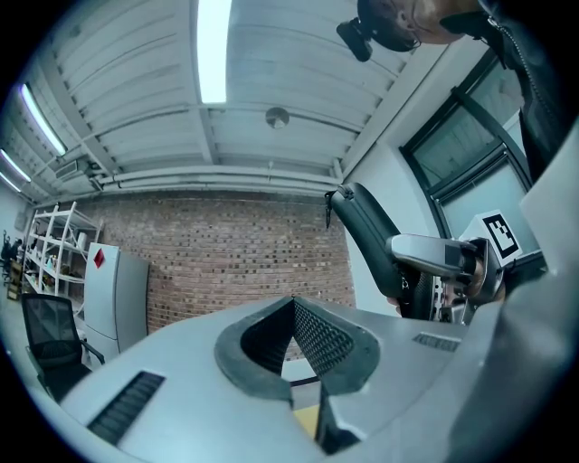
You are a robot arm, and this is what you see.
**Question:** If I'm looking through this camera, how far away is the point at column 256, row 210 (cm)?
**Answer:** 176.1cm

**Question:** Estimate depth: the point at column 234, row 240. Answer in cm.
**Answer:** 155.2cm

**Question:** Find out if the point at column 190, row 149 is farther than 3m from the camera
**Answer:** no

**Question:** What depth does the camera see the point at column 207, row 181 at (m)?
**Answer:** 1.467m

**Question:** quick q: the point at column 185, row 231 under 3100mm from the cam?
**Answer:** yes

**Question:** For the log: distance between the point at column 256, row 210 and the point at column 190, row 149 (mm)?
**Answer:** 1221mm

